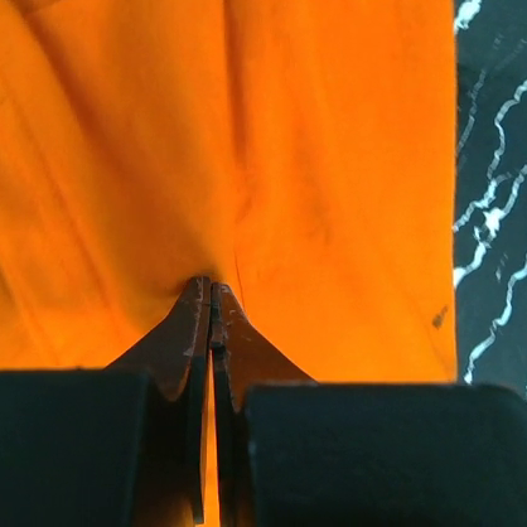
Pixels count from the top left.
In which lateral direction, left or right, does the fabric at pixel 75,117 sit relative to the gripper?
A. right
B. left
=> B
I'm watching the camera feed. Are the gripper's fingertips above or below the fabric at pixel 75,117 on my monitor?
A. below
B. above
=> A
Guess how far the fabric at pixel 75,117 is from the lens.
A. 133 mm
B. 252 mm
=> A
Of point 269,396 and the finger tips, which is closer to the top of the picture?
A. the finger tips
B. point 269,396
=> A
